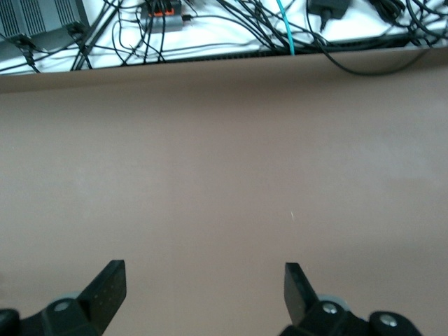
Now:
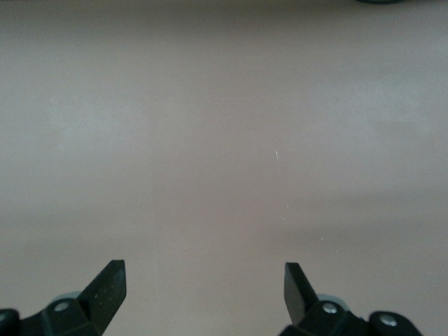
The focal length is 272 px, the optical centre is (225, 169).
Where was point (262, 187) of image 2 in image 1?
[280, 248]
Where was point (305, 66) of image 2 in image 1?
[312, 131]
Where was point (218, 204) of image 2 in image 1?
[236, 267]
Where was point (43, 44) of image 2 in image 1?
[76, 122]
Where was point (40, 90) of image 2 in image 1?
[70, 162]
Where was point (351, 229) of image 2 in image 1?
[375, 290]
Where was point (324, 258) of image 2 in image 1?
hidden
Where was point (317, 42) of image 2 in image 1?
[321, 110]
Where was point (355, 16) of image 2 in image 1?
[353, 86]
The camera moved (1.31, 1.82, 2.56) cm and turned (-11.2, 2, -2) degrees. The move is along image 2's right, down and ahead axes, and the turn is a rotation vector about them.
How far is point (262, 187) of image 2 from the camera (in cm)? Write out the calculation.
In image 1: (280, 248)
Lens distortion: small
Without the rotation = (280, 248) rotated by (11.2, -2, 2) degrees = (267, 194)
Parallax in y = 194 − 187 = 7 px, too small to triangulate
Depth by eye ≈ 55.9 cm
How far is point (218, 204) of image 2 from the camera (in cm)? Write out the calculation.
In image 1: (236, 267)
Lens distortion: small
Without the rotation = (236, 267) rotated by (11.2, -2, 2) degrees = (224, 210)
Parallax in x = 224 − 218 = 6 px, too small to triangulate
Depth by eye ≈ 56.2 cm
